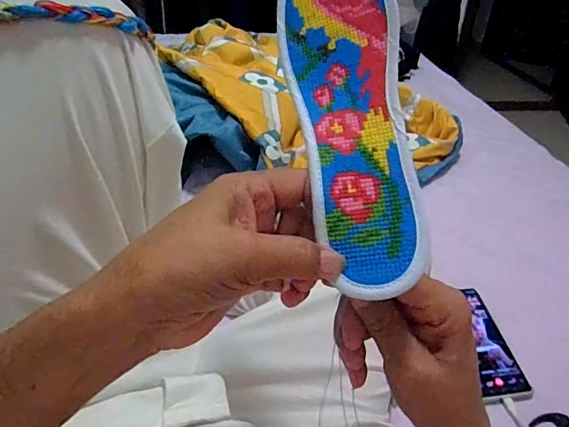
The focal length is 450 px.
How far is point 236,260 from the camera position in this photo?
0.205m

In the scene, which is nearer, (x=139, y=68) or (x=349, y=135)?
(x=349, y=135)

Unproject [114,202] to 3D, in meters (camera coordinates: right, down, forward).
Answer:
(-0.122, -0.010, 0.341)

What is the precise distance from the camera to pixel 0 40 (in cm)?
28.3

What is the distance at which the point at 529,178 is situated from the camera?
930 millimetres

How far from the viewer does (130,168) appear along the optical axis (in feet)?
1.124

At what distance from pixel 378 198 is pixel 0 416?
0.199 metres

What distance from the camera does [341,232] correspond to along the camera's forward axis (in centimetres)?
24.5

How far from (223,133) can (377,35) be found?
572 mm

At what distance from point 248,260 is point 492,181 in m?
0.865

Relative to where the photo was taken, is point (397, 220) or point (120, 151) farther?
point (120, 151)

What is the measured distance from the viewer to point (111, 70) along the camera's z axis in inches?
12.47

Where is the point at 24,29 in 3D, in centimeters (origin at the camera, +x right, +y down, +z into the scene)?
(-15.9, -11.4, 28.4)

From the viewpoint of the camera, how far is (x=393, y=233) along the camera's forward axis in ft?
0.777

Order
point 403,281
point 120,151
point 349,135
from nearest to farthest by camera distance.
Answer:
point 403,281
point 349,135
point 120,151

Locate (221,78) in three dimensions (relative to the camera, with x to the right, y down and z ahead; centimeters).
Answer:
(-11.9, -25.8, 85.3)

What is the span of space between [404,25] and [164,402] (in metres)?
2.000

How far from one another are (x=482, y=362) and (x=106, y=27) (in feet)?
1.840

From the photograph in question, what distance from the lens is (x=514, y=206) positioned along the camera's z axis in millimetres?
884

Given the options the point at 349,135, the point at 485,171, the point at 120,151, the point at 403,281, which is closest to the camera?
the point at 403,281

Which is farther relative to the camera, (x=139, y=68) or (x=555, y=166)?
(x=555, y=166)

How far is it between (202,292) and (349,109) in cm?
13.3

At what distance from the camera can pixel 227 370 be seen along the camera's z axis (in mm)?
411
